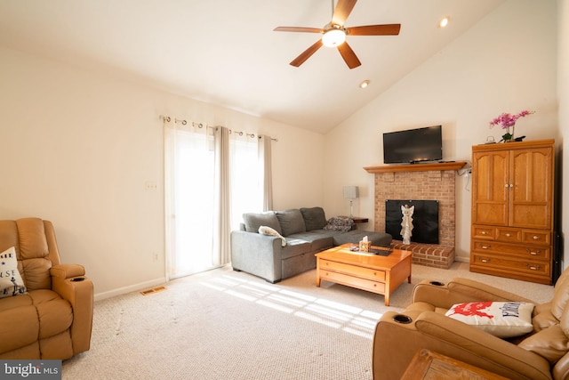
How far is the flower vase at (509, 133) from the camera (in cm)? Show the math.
Edge pixels: (509, 125), (507, 142)
Actual size ≈ 24.8 cm
Size in the image = sqrt((509 - 507)^2 + (142 - 125)^2) = 17 px
Focal length ≈ 270 px
Distance = focal length * actual size / size in the image = 270 * 24.8 / 17 = 393.9 cm
